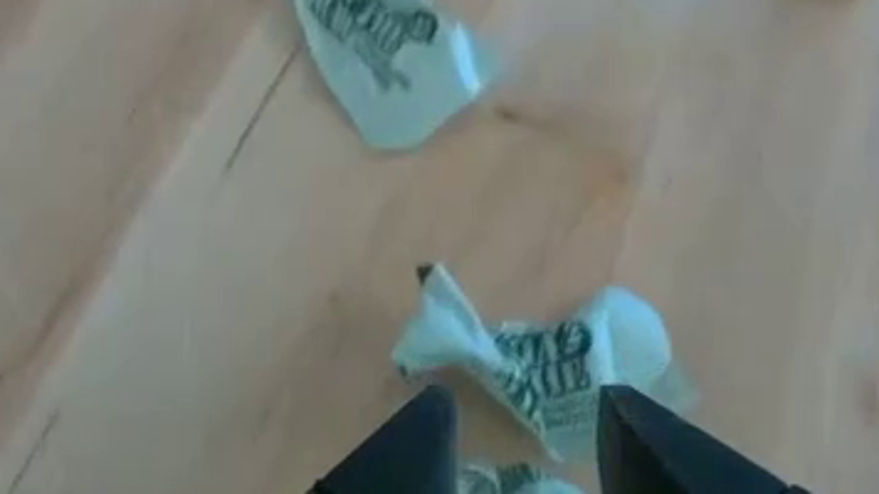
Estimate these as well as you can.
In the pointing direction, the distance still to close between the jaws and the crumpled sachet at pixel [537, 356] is 0.033 m.
